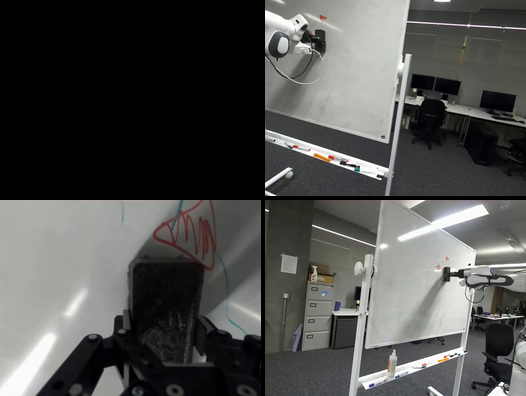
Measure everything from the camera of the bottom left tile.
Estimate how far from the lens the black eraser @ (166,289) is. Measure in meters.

0.132 m

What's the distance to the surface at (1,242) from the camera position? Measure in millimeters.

150 mm

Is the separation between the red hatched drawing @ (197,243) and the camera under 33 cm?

Yes

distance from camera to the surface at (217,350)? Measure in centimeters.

10.2 cm

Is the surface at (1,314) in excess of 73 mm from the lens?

Yes

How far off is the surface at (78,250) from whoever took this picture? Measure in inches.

6.1 in

